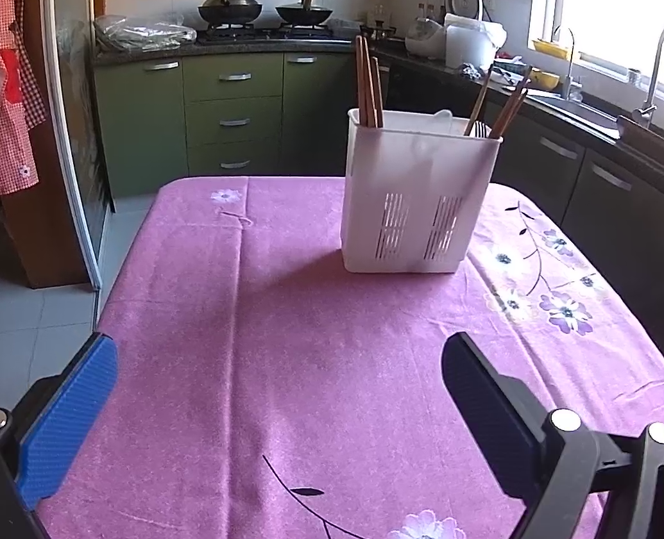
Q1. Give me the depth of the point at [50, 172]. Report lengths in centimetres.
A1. I'd estimate 99.2 cm.

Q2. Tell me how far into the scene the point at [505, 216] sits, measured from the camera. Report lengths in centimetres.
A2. 55.3 cm, roughly.

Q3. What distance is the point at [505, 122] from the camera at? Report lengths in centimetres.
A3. Looks like 32.3 cm.

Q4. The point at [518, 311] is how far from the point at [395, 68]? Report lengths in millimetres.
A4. 1451 mm

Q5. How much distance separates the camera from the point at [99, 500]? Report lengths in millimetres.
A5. About 192 mm.

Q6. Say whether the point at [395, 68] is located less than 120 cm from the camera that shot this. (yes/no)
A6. No

